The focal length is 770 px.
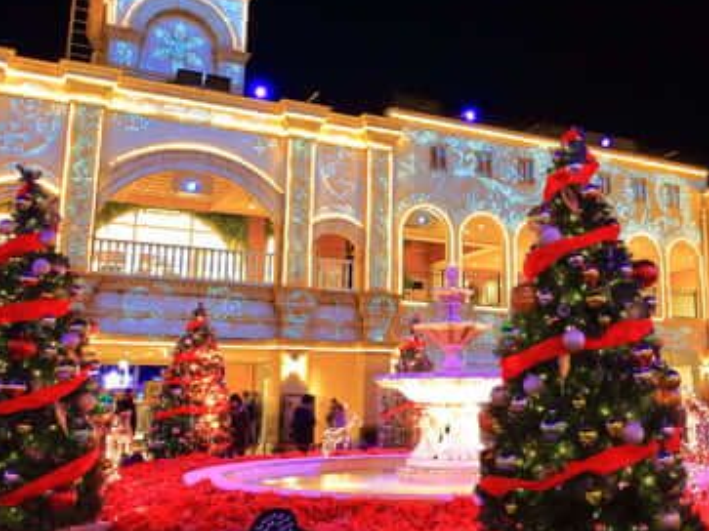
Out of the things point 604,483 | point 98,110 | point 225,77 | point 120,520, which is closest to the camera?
point 604,483

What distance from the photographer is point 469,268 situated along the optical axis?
89.4 feet

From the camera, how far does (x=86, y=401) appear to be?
18.7ft

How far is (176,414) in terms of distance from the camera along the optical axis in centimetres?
1235

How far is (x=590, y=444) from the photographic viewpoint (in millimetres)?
4036

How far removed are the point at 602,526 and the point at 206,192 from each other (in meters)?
18.4

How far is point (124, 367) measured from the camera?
19664 mm

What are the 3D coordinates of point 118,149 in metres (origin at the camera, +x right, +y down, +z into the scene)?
(-5.31, -2.67, 18.42)

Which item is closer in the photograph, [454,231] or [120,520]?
[120,520]

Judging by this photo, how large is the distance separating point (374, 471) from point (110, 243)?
36.1 feet

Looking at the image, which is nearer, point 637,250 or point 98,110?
point 98,110

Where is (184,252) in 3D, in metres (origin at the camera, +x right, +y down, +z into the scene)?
(-3.92, -0.31, 18.85)

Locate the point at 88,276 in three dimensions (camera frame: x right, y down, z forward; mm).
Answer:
(-5556, 206, 17360)

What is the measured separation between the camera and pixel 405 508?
237 inches

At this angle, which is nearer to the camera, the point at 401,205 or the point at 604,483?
the point at 604,483

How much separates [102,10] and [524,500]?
22.7 meters

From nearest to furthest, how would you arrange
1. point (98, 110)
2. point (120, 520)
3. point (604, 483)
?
point (604, 483), point (120, 520), point (98, 110)

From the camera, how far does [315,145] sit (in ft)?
64.7

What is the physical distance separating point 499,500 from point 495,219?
17918 millimetres

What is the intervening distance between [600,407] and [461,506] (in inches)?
89.0

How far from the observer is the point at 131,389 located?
782 inches

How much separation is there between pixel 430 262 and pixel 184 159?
10.2 meters

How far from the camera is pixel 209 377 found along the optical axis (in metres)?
12.6
